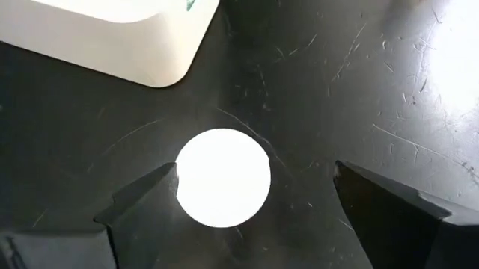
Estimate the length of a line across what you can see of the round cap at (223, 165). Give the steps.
Real span ≈ 4.6 cm
Endpoints: (223, 128), (223, 227)
Span in pixels = 227 - 128 = 99 px
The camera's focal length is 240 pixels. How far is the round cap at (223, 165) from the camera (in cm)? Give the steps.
Depth = focal length × real span / span in pixels = 240 × 4.6 / 99 = 11.2 cm
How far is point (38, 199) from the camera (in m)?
0.18
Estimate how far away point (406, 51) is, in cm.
24.4
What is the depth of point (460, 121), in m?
0.22
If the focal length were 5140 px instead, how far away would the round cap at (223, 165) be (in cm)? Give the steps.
Depth = focal length × real span / span in pixels = 5140 × 4.6 / 99 = 238.8 cm
